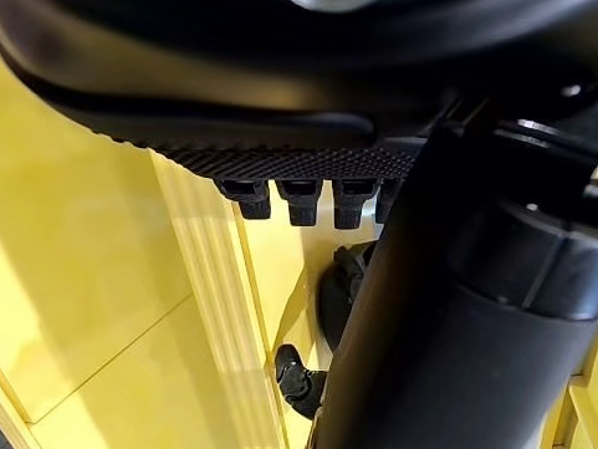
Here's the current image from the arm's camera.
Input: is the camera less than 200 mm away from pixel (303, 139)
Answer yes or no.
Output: yes
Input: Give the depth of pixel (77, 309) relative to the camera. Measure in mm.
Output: 510 mm
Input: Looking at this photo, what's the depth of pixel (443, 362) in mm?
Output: 71 mm
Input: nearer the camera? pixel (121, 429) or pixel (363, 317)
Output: pixel (363, 317)
